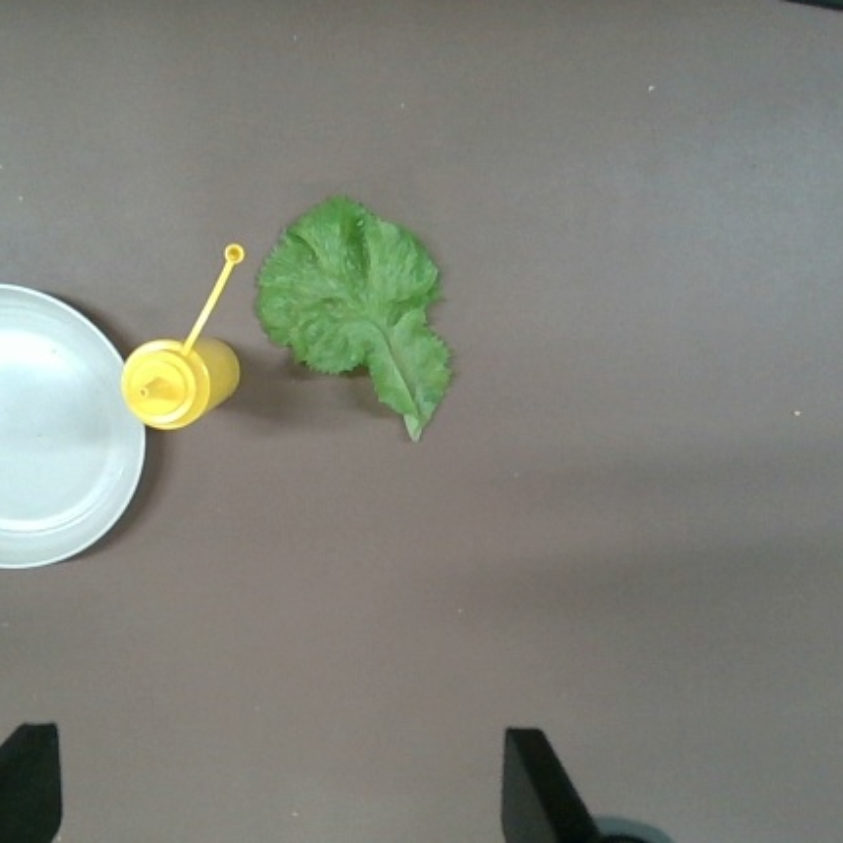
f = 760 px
Suppose someone rolled the leaf directly at the yellow squeeze bottle at pixel <173, 383>. Would it head toward the left or right of the photo?
left
Between the yellow squeeze bottle at pixel <173, 383> and the leaf, which has the larger pixel column number, counting from the image's left edge: the yellow squeeze bottle at pixel <173, 383> or the leaf?
the leaf
